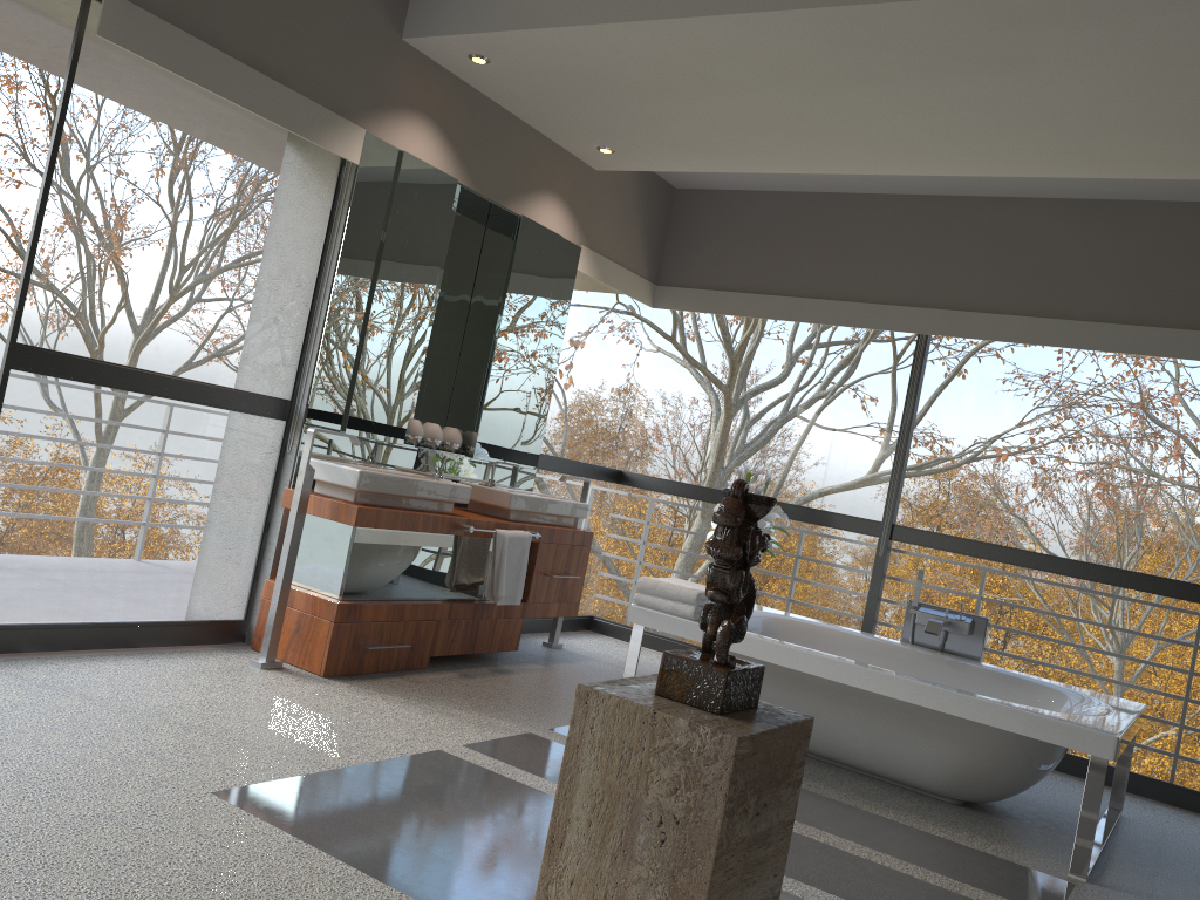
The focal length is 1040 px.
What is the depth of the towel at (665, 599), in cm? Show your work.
Endpoints: (635, 584), (707, 602)
Real span ~ 32.5 cm
Span in the image = sqrt((707 - 635)**2 + (602 - 584)**2) = 74 px
Depth = focal length * real span / span in the image = 1040 * 32.5 / 74 = 456.8 cm
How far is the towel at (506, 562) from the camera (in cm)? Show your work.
Endpoints: (513, 529), (501, 605)
Real span ~ 37.2 cm
Span in the image = sqrt((513 - 501)**2 + (605 - 529)**2) = 77 px
Depth = focal length * real span / span in the image = 1040 * 37.2 / 77 = 502.4 cm
